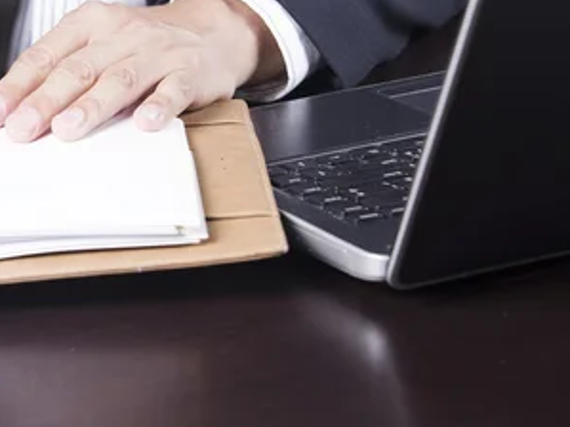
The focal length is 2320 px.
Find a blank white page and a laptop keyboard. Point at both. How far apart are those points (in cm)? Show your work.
Blank white page: pixel (33, 182), depth ≈ 106.9 cm
Laptop keyboard: pixel (355, 180), depth ≈ 108.5 cm
Gap across the image ≈ 15.1 cm
Depth gap = 108.5 - 106.9 = 1.6 cm
Straight-line distance = √(gap across the image² + depth gap²) = √(15.1² + 1.6²) = 15.2 cm
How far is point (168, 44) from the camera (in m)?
1.195
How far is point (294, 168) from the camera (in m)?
1.108
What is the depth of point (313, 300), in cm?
101.7
